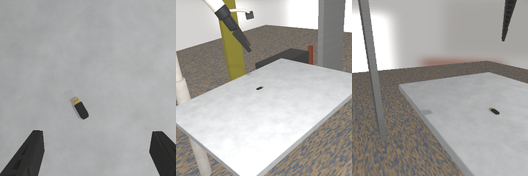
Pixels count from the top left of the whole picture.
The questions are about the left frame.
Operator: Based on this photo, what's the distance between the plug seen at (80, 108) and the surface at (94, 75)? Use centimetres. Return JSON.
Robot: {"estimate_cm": 7.2}
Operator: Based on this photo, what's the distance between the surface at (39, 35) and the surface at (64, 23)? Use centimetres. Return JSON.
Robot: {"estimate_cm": 5.7}
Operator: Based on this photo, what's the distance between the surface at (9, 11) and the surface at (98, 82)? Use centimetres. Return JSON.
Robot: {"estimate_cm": 23.9}
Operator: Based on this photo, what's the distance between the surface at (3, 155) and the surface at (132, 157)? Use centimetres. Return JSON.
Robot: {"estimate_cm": 24.7}
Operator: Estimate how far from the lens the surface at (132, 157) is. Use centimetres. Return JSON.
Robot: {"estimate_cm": 37.5}
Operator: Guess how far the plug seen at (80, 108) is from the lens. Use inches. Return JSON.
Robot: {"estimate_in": 15.0}
